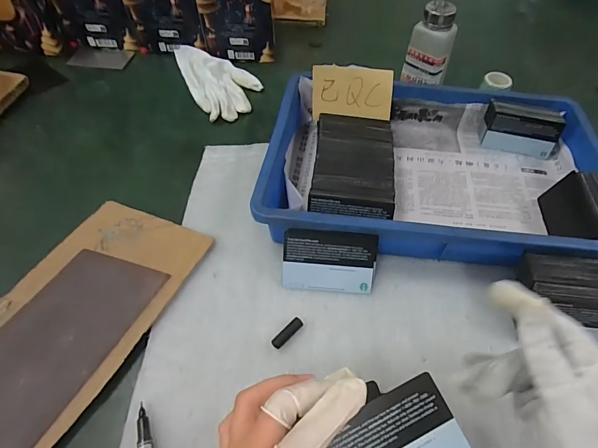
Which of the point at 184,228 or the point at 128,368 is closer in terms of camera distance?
the point at 128,368

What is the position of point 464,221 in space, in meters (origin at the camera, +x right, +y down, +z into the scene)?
(0.186, -0.003, 0.392)

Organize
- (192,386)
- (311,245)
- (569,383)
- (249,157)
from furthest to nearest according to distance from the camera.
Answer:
(249,157)
(311,245)
(192,386)
(569,383)

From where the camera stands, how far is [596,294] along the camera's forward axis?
0.281 meters

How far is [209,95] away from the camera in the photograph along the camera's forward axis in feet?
1.721

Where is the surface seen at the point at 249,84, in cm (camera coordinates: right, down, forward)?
(-7.1, -20.7, 55.4)

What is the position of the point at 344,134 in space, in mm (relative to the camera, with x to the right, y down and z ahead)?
(53, -102, 413)

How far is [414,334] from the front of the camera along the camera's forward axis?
0.325 meters

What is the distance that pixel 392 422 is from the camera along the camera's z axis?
201 mm

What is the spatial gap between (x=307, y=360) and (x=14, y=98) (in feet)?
1.720

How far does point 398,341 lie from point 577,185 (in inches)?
9.99

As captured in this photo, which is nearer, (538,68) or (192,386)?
(192,386)

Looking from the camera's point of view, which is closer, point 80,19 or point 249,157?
point 249,157

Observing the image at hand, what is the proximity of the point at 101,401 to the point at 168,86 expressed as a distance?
1.421 feet

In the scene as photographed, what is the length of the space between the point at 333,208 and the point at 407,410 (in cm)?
20.2

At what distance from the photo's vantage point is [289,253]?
0.348 meters

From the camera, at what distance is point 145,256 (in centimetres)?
37.7

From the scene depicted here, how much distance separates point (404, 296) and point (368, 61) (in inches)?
17.64

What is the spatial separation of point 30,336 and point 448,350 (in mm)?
355

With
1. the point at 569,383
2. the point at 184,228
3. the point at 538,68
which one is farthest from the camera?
the point at 538,68

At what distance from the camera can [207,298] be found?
353 millimetres

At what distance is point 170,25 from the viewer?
0.586 meters

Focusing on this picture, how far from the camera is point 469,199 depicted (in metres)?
0.411
